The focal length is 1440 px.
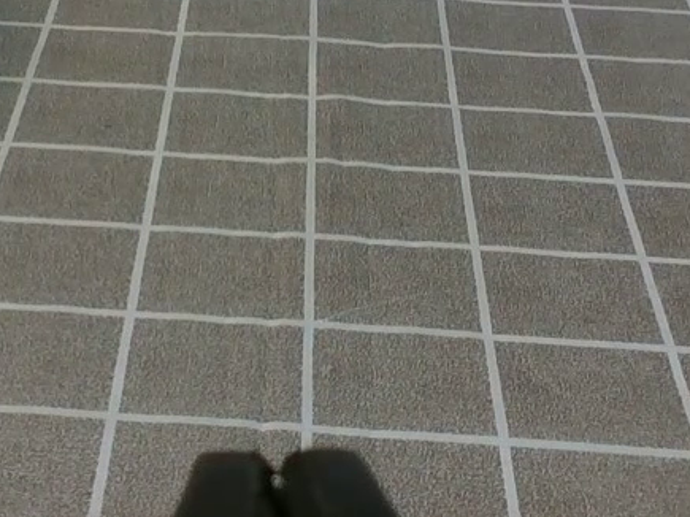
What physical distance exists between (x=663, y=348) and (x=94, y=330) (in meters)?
0.147

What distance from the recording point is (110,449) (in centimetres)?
33.2

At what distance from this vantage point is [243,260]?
39.4 cm

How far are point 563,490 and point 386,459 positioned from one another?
4.1cm

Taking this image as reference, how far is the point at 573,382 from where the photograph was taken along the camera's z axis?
36.7 centimetres

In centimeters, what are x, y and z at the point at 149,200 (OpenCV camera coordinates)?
(-5.7, -1.7, 41.5)

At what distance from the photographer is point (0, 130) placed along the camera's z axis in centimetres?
43.8

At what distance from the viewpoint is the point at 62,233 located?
15.70 inches

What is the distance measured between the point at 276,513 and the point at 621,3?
1.517ft

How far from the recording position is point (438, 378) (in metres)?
0.363

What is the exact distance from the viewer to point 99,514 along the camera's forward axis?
316 millimetres

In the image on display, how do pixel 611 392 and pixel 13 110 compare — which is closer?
pixel 611 392

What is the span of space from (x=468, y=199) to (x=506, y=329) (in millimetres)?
60

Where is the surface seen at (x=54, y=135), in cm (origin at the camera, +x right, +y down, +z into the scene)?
(-9.0, -3.8, 43.9)

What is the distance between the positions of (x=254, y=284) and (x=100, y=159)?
0.249ft

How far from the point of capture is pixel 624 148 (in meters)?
0.459

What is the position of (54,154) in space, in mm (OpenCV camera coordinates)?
(-88, -31, 430)

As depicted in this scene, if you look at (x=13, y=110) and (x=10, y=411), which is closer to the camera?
(x=10, y=411)

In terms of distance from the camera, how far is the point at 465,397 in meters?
0.358

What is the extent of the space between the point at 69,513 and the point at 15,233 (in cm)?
10.7
